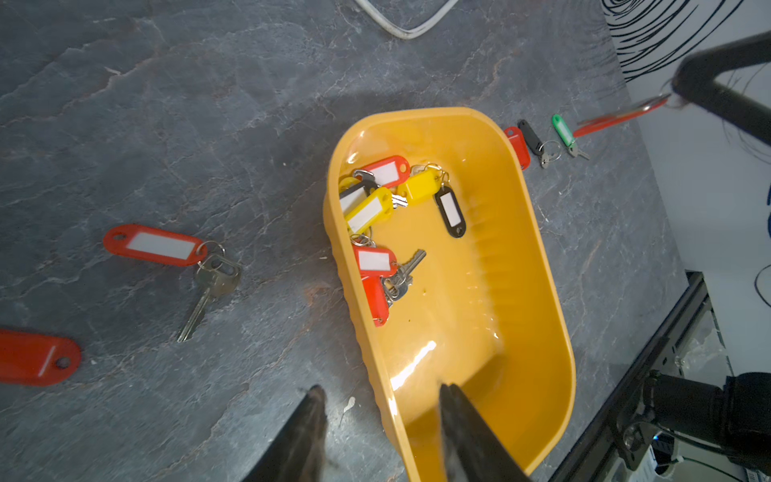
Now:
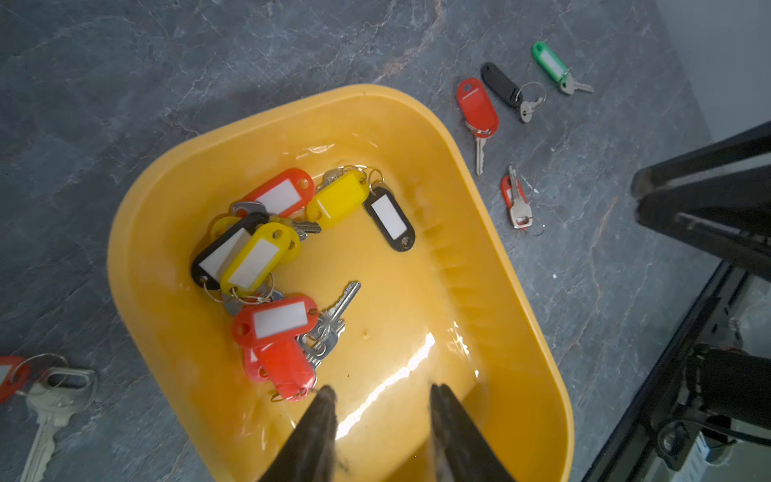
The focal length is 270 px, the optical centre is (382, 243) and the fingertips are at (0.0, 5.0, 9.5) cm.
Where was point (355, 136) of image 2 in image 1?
[444, 144]
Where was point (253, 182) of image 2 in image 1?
[370, 158]
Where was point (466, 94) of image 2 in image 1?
[509, 137]
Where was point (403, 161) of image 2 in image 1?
[471, 170]
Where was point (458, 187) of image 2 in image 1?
[515, 195]
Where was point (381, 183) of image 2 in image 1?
[447, 183]
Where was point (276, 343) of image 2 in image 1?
[369, 277]
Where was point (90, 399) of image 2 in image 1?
[234, 286]
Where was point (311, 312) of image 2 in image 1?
[393, 263]
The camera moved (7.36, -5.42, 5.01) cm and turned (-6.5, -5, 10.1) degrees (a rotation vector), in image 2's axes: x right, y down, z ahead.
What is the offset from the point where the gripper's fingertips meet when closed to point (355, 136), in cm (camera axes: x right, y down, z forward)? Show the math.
In image 1: (444, 144)
Lens distortion: small
Corrected for the turn = (444, 144) rotated by (6.5, 5, -10.1) degrees = (451, 93)
Shift in x = 451 − 355 = 96 px
Pixels from centre = 451 − 382 = 69 px
Depth = (focal length × move right − pixels from centre × move ahead) ÷ shift = (270 × 7.36 − 69 × 5.01) ÷ 96 = (1987.2 − 345.69) ÷ 96 = 1641.51 ÷ 96 = 17.1 cm
Right of the camera ≈ -1.7 cm
Down from the camera ≈ -6.3 cm
From the fingertips = (right, down, depth) − fingertips = (-1.7, -6.3, 17.1) − (0.0, 5.0, 9.5) = (-1.7, -11.3, 7.6) cm
Between the fingers? no
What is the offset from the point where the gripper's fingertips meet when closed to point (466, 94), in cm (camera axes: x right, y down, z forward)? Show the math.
In image 1: (509, 137)
Lens distortion: small
Corrected for the turn = (509, 137) rotated by (6.5, 5, -10.1) degrees = (522, 68)
Shift in x = 522 − 466 = 56 px
Pixels from centre = 522 − 382 = 140 px
Depth = (focal length × move right − pixels from centre × move ahead) ÷ shift = (270 × 7.36 − 140 × 5.01) ÷ 56 = (1987.2 − 701.4) ÷ 56 = 1285.8 ÷ 56 = 23.0 cm
Right of the camera ≈ 7.1 cm
Down from the camera ≈ -11.9 cm
From the fingertips = (right, down, depth) − fingertips = (7.1, -11.9, 23.0) − (0.0, 5.0, 9.5) = (7.1, -16.9, 13.5) cm
Between the fingers? no
